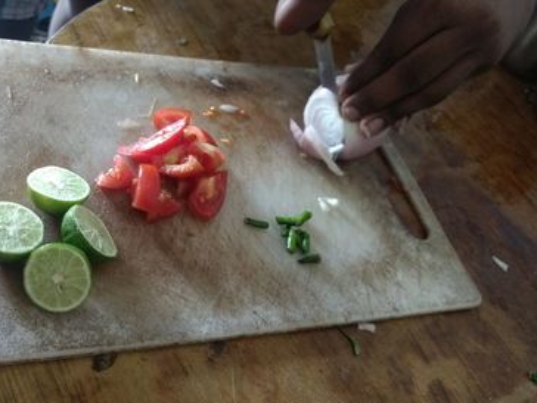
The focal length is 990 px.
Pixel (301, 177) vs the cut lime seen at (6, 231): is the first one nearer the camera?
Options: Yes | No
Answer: No
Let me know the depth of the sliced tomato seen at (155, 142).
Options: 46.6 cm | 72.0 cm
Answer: 72.0 cm
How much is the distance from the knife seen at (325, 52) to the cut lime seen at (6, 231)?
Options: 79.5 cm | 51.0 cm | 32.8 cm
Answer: 32.8 cm
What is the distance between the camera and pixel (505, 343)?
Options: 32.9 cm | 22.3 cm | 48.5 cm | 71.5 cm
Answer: 71.5 cm
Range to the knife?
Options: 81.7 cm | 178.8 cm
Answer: 81.7 cm
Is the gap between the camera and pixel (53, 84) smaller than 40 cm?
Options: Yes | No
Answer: No
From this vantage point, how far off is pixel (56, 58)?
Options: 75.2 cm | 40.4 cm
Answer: 75.2 cm
